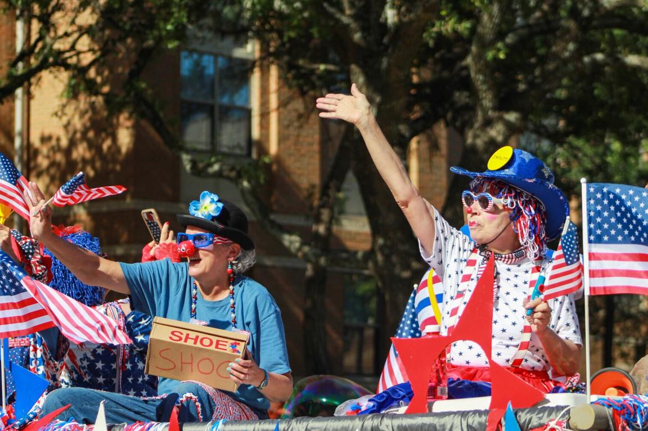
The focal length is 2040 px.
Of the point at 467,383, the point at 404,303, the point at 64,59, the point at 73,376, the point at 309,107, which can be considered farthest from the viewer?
the point at 309,107

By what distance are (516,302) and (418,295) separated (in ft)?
3.31

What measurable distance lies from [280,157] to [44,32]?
393 inches

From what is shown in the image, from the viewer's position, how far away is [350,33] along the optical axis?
2263 cm

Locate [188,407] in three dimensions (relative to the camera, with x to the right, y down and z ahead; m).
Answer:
(-0.57, 0.82, 8.68)

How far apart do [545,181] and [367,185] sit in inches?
536

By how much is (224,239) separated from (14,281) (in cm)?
112

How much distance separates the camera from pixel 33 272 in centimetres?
1033

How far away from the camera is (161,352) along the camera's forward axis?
8261 mm

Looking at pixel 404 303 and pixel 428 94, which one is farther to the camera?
pixel 428 94

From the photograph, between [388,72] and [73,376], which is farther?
[388,72]

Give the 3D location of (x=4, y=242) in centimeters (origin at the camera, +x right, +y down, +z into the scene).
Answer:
(-154, 13, 984)

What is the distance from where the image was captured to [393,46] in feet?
71.5

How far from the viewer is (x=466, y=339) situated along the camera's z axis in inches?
289

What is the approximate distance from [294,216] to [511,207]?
26.5 metres

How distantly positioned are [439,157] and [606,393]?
31.2 metres

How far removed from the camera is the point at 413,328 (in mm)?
9479

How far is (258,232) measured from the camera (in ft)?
112

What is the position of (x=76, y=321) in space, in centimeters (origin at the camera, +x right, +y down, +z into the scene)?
(-109, 46, 895)

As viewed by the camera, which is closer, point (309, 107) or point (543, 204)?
point (543, 204)

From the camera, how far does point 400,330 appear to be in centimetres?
953

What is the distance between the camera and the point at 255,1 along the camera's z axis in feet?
68.3

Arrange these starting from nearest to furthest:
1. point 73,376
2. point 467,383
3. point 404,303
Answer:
point 467,383
point 73,376
point 404,303
